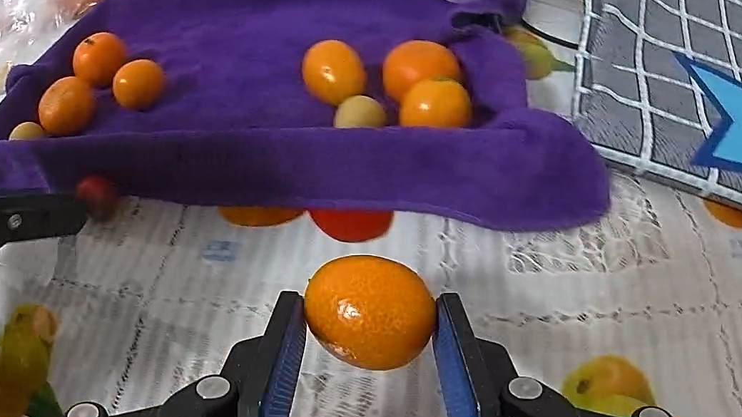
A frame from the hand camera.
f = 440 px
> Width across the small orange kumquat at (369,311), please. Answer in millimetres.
My estimate is 34 millimetres.
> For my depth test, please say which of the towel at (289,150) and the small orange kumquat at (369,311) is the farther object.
The farther one is the towel.
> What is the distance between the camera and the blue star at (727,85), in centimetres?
21 centimetres or so.
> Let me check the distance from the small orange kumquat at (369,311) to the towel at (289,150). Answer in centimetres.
Around 9 centimetres.
